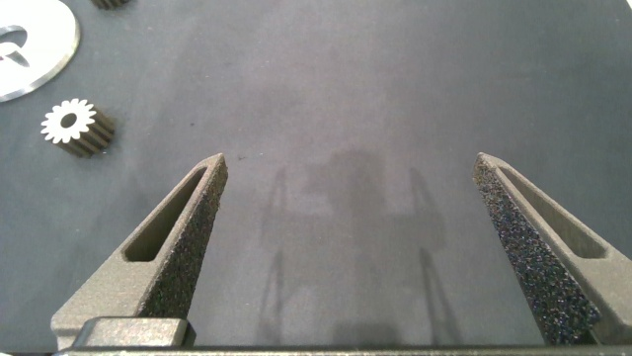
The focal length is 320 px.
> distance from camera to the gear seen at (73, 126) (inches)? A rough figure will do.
10 inches, roughly.
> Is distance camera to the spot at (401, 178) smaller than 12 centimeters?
No
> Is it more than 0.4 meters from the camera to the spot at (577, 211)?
No
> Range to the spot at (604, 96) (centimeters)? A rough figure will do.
Roughly 27 centimeters from the viewpoint.
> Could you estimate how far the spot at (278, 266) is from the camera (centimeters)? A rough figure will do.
The spot at (278, 266) sits about 23 centimeters away.
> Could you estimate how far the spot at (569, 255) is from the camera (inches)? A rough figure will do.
The spot at (569, 255) sits about 3 inches away.
